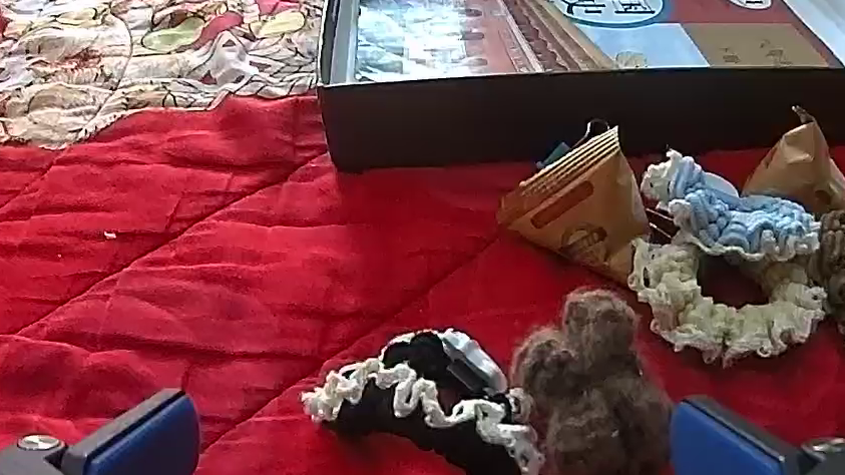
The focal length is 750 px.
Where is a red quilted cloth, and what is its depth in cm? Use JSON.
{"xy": [50, 263], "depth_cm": 26.9}
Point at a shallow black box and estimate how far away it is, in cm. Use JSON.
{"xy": [652, 122], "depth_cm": 30.2}
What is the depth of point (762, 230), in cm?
22.4
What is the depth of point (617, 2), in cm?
41.6
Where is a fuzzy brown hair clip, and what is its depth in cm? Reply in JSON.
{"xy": [596, 409], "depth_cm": 16.7}
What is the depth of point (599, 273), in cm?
25.4
